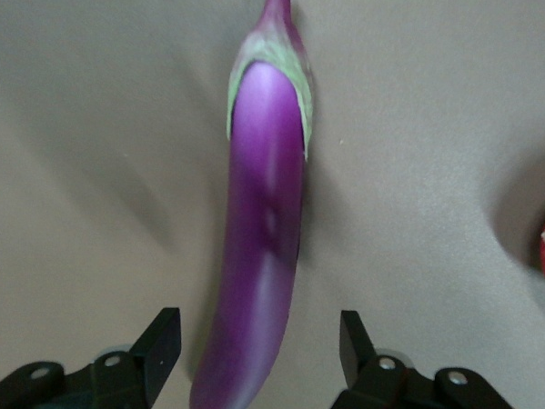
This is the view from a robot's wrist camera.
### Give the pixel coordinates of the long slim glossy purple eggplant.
(264, 241)

